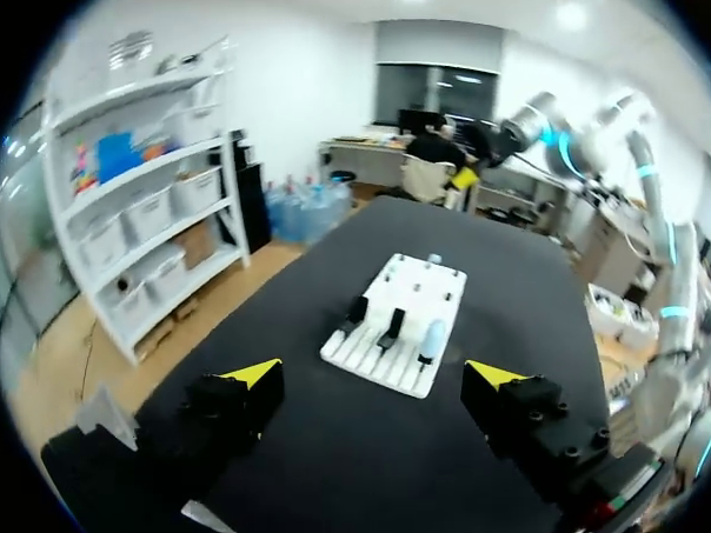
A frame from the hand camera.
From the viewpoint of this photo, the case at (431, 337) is 0.3 m away.
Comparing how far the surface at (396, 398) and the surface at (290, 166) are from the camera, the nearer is the surface at (396, 398).
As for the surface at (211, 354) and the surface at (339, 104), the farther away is the surface at (339, 104).
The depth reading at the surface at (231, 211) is 1.5 m.
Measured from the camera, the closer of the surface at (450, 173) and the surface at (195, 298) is the surface at (195, 298).
